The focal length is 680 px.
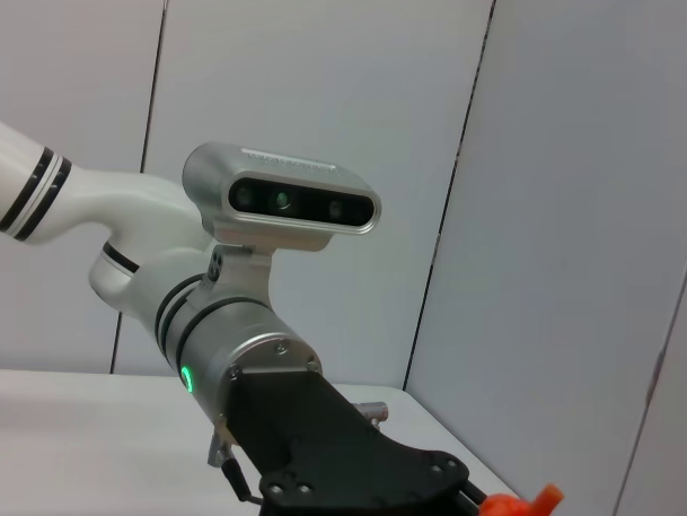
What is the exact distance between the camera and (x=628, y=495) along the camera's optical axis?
0.61 m

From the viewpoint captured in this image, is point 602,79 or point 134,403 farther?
point 134,403

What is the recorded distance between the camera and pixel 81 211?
452mm

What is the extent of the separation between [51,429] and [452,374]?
0.47 metres

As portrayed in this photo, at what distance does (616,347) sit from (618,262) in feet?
0.26

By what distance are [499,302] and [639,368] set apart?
216 mm

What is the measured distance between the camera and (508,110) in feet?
2.72

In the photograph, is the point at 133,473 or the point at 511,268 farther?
the point at 511,268

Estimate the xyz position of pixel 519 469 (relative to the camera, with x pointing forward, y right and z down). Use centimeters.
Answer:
(74.5, 19.0, 22.8)

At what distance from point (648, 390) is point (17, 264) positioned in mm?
665

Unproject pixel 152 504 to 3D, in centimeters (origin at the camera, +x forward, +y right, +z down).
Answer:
(58.7, -16.2, 20.9)

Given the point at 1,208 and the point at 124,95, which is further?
the point at 124,95

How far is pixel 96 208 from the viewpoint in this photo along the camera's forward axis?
1.491 ft

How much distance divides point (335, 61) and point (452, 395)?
0.44m

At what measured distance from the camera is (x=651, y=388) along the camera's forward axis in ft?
1.96

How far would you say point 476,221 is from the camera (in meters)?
0.87

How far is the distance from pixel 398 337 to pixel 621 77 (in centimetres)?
45.7

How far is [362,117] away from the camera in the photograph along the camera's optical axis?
0.86 metres

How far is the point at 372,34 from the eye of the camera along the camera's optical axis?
83.9cm

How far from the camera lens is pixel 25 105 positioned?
740 millimetres

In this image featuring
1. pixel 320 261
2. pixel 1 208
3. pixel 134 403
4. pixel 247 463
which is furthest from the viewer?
pixel 320 261

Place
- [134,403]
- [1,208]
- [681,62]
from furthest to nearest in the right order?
[134,403]
[681,62]
[1,208]

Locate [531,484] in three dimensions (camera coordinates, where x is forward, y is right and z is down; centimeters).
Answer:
(72.5, 19.8, 23.9)
